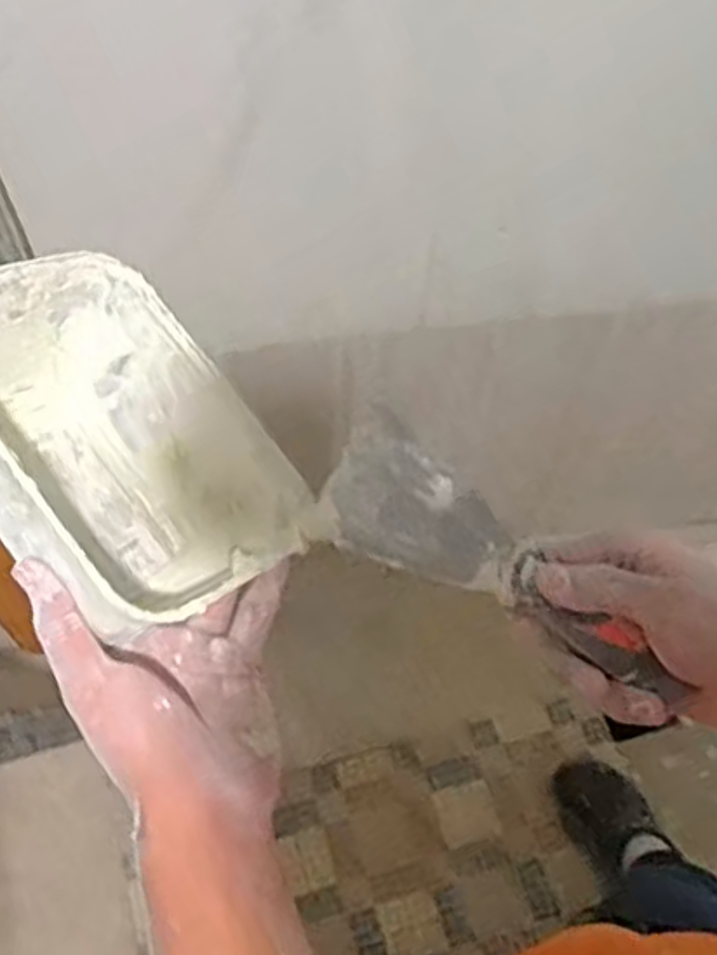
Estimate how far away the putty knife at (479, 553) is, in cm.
44.3
